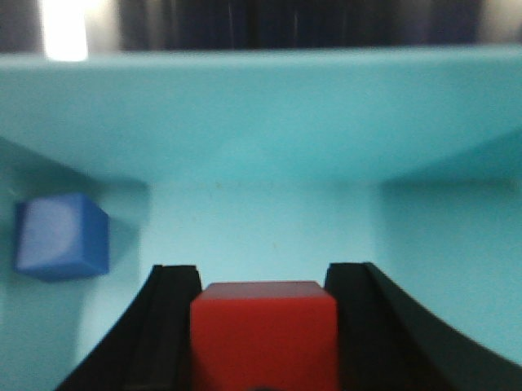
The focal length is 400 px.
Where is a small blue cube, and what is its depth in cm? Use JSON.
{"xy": [62, 230], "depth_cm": 20.5}
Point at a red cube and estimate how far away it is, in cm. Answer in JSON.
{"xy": [262, 334], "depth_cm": 8.7}
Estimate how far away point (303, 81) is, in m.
0.165
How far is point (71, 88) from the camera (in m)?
0.169
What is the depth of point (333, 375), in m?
0.088
